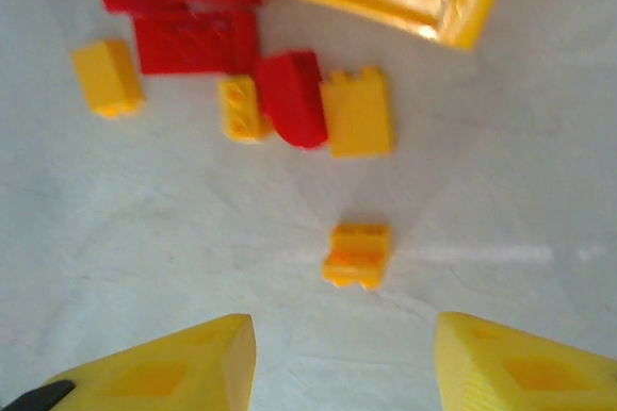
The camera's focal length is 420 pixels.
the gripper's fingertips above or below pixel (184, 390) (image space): above
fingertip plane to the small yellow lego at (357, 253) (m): 0.117
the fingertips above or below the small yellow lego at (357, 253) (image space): below
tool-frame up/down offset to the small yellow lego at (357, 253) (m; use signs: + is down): 0.064
